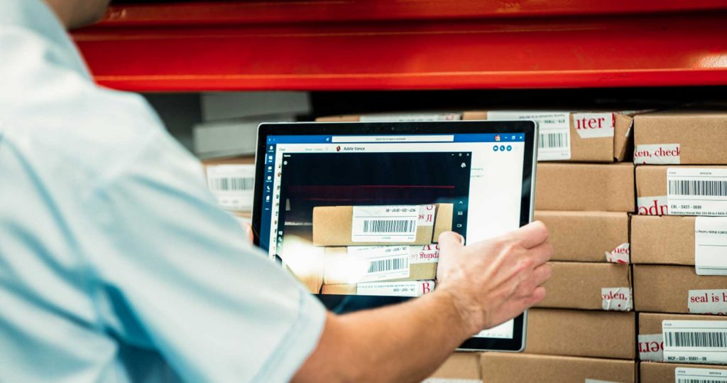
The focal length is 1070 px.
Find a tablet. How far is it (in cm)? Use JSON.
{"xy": [390, 204], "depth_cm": 108.6}
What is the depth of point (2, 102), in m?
0.742
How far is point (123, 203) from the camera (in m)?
0.744
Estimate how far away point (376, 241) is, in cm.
108.2
